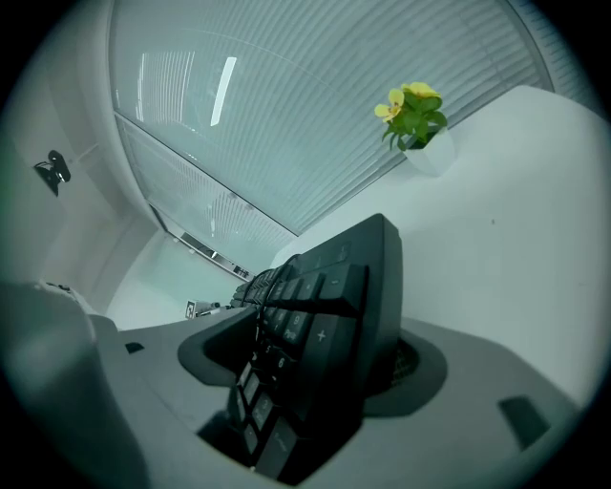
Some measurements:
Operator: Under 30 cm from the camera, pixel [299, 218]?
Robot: No
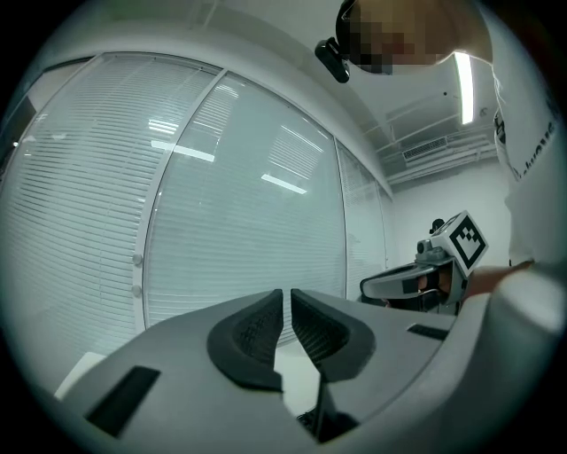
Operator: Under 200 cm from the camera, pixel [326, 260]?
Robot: Yes
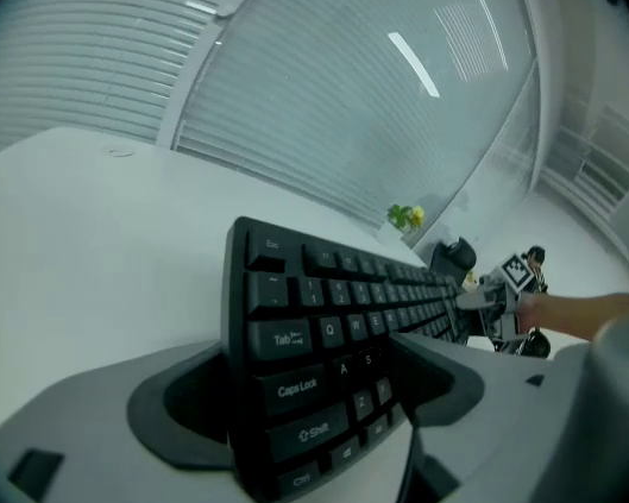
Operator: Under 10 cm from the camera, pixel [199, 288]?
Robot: No
